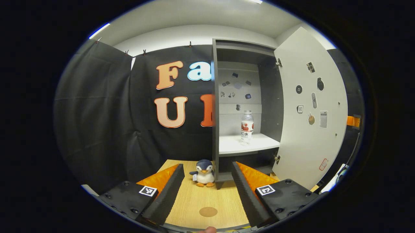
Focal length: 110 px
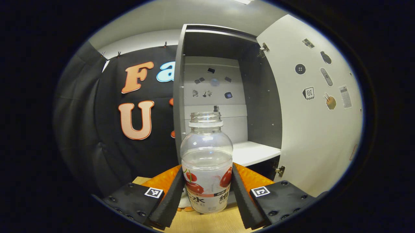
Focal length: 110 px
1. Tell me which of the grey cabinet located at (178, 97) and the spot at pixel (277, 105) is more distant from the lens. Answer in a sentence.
Measured from the camera, the farther of the grey cabinet located at (178, 97) and the spot at pixel (277, 105) is the spot at pixel (277, 105).
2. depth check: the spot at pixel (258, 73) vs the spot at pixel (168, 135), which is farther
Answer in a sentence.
Comparing the spot at pixel (258, 73) with the spot at pixel (168, 135), the object at greater depth is the spot at pixel (168, 135).
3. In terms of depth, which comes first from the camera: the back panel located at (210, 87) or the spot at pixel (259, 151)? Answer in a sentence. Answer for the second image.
Between the back panel located at (210, 87) and the spot at pixel (259, 151), the one that comes first in depth is the spot at pixel (259, 151).
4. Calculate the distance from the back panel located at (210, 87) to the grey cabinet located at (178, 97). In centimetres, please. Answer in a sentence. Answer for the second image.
Measured in 3D, the distance from the back panel located at (210, 87) to the grey cabinet located at (178, 97) is 37.6 cm.
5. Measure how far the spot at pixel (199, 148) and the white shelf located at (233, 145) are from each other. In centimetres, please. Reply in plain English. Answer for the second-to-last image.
Straight-line distance, the spot at pixel (199, 148) to the white shelf located at (233, 145): 50.5 cm.
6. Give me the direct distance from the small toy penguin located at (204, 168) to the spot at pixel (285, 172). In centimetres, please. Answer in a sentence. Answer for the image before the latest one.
The small toy penguin located at (204, 168) and the spot at pixel (285, 172) are 44.1 cm apart.
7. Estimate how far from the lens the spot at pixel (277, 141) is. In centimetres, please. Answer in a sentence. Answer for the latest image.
Looking through the camera, the spot at pixel (277, 141) is about 34.2 cm away.
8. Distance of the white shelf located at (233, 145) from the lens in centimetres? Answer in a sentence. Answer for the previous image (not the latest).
The white shelf located at (233, 145) sits 51.3 cm from the camera.
